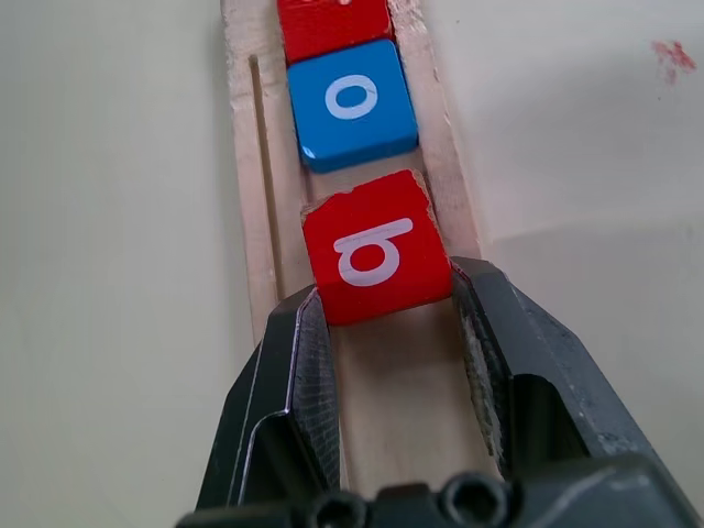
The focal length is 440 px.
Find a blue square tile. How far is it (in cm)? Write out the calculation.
Pixel: (353, 110)
Edges: (295, 120), (407, 92)
Apparent span = √((407 − 295)² + (120 − 92)²) = 115 px
Physical span ≈ 3.0 cm
Depth = focal length × physical span / apparent span = 440 × 3.0 / 115 = 11.5 cm
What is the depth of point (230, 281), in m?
0.114
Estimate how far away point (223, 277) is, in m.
0.114
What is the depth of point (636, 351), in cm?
10.1
